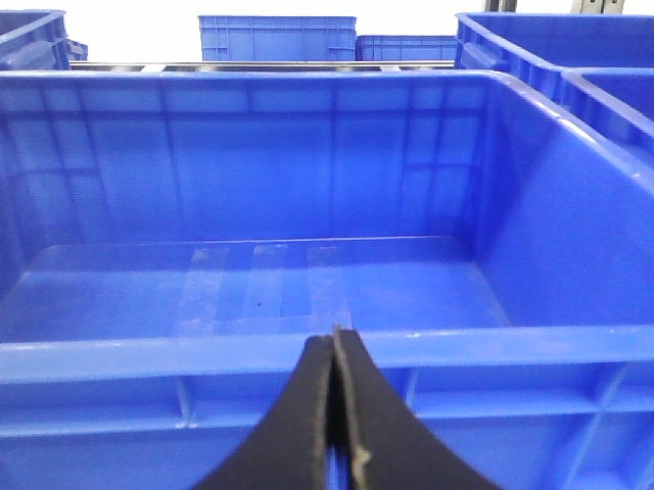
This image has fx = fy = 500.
### From where this photo was taken, how far away is the surface at (456, 163)? Answer in mm. Number only.
436

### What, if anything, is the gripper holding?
The gripper isn't holding anything.

### From where the camera is, is the surface at (624, 377) the more distant one compared to the surface at (523, 282)?
nope

### How far away does the box at (531, 348) sit from the point where this was shot? Answer in mm. Number only.
147

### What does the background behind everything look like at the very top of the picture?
It is plain and white.

### Which of the two, the surface at (157, 309) or the surface at (217, 370), is further from the camera?
surface at (157, 309)

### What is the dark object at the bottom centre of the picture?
It is the robot's gripper, with its dark fingers pointing into the scene.

